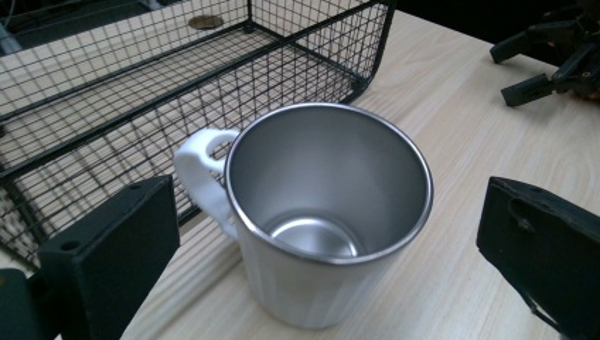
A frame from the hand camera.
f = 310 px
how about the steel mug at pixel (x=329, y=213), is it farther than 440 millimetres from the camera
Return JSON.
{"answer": false}
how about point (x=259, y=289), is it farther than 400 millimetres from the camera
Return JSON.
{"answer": false}
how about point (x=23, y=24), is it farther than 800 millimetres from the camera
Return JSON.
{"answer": true}
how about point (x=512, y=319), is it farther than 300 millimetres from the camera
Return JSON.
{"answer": false}
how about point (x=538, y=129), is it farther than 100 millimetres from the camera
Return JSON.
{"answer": true}
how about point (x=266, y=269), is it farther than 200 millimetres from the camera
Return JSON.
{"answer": false}
